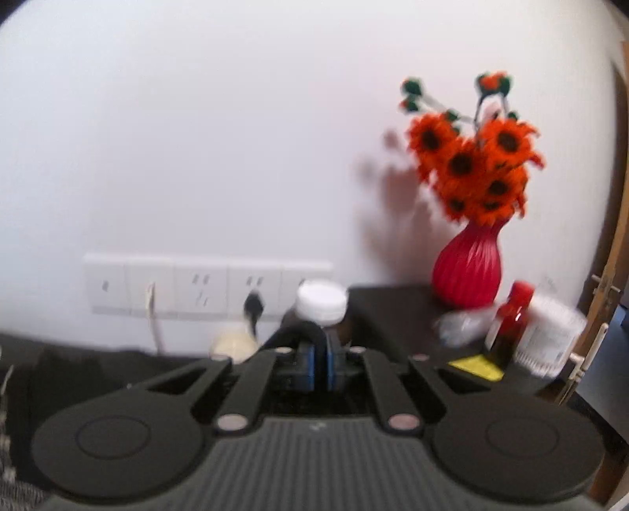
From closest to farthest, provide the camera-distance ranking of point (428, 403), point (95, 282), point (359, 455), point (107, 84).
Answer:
point (359, 455) < point (428, 403) < point (107, 84) < point (95, 282)

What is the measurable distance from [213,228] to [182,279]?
8.2 cm

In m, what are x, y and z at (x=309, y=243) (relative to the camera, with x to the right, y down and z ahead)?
(-0.012, -0.042, 0.417)

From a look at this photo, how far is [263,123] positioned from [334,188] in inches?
5.09

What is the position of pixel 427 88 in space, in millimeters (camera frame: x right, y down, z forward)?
(150, -254, 330)

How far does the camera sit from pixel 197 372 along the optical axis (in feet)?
0.27

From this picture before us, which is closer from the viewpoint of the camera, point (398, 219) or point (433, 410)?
point (433, 410)

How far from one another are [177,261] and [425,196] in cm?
36.2

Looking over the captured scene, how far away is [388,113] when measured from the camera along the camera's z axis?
1.140ft

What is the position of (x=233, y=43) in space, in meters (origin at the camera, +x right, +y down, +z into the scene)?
(-0.111, -0.302, 0.291)

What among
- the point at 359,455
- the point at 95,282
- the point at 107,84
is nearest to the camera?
the point at 359,455

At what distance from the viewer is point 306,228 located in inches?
16.07

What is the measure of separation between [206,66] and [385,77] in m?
0.24

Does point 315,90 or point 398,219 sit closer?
point 315,90

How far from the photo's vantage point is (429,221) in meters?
0.42

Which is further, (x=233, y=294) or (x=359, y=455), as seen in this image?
(x=233, y=294)

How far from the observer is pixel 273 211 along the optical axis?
1.288 ft

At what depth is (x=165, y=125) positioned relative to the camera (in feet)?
1.04

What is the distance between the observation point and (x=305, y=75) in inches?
12.62

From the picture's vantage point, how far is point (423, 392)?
0.246 feet

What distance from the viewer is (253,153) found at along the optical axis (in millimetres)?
360

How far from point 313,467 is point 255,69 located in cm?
40.8

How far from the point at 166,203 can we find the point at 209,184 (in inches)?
2.55
